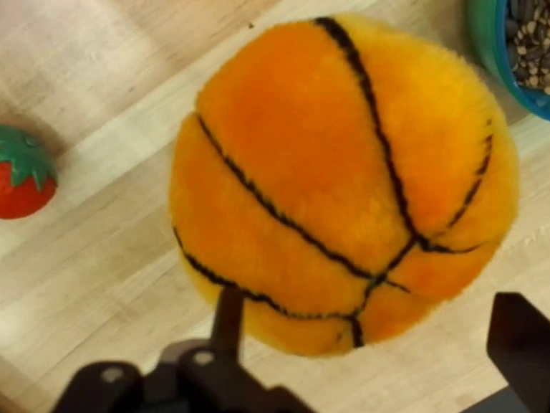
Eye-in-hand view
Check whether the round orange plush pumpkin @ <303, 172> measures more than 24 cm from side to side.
No
